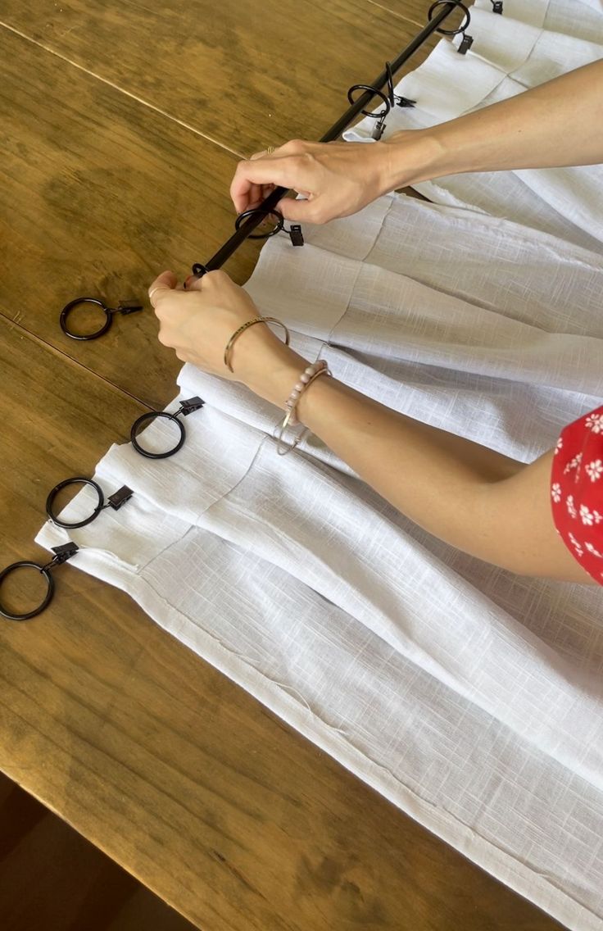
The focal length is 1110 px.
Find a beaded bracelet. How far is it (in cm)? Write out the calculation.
Pixel: (294, 402)
Endpoints: (278, 454), (319, 360)
Size in pixels = √((319 − 278)² + (454 − 360)²) = 103 px
Actual size ≈ 8.4 cm
Depth = focal length × actual size ÷ size in pixels = 1110 × 8.4 ÷ 103 = 90.5 cm
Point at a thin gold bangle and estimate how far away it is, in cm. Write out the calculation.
Pixel: (244, 329)
Endpoints: (224, 351), (281, 320)
Size in pixels = √((281 − 224)² + (351 − 320)²) = 65 px
Actual size ≈ 5.3 cm
Depth = focal length × actual size ÷ size in pixels = 1110 × 5.3 ÷ 65 = 90.5 cm
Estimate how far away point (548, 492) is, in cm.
79.5
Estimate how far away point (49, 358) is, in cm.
105.2
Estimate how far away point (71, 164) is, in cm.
116.0
